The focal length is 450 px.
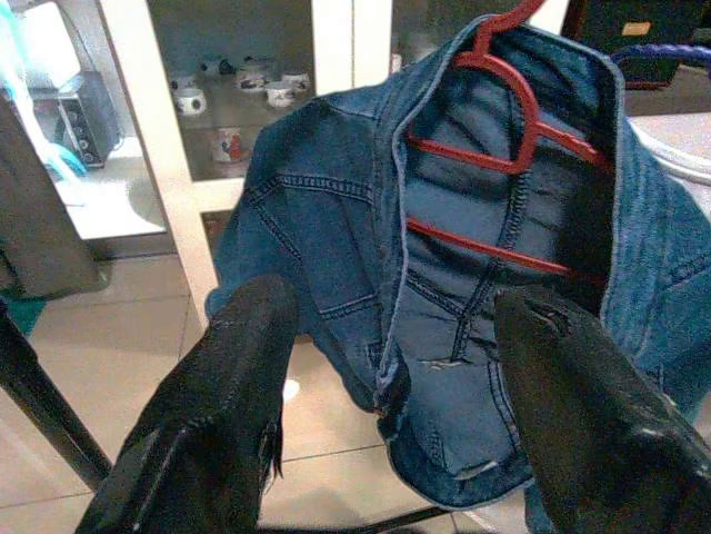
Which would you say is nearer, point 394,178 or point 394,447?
point 394,178

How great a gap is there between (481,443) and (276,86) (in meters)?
0.67

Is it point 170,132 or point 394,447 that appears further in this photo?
point 170,132

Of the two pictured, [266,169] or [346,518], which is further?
[346,518]

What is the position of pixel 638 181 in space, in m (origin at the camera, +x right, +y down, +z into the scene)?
(0.134, -0.041, 0.213)

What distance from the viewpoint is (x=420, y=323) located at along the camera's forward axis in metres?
0.34

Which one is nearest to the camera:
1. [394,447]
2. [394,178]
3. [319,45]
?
[394,178]

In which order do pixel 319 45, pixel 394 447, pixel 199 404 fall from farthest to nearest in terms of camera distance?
pixel 319 45
pixel 394 447
pixel 199 404

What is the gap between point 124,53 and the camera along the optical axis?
2.006 feet

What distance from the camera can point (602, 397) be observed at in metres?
0.06

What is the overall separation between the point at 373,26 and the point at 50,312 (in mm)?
1033

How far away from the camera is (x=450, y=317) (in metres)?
0.33

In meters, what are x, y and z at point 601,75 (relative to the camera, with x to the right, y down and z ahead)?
(0.117, -0.093, 0.215)

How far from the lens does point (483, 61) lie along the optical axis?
230 millimetres

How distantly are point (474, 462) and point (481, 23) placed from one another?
287 millimetres

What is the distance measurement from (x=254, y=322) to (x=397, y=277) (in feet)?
0.59

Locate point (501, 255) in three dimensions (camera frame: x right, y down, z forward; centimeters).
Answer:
(9.0, -0.8, 28.4)

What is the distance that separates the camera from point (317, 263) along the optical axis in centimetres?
34.1

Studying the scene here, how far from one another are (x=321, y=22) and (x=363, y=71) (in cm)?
9.5

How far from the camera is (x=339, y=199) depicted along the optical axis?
0.31m

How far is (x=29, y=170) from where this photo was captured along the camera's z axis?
36.14 inches

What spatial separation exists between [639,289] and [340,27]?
577 mm

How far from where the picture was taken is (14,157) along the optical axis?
2.940ft
